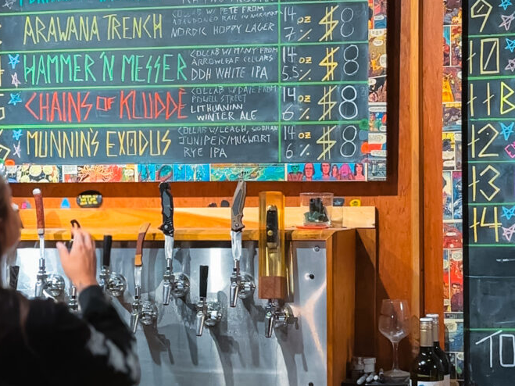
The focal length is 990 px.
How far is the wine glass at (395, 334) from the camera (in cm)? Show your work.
Edge pixels: (393, 299), (393, 378)
True size ≈ 21.5 cm
Size in pixels = 378 - 299 = 79 px
Depth = focal length × true size / size in pixels = 990 × 21.5 / 79 = 269.4 cm
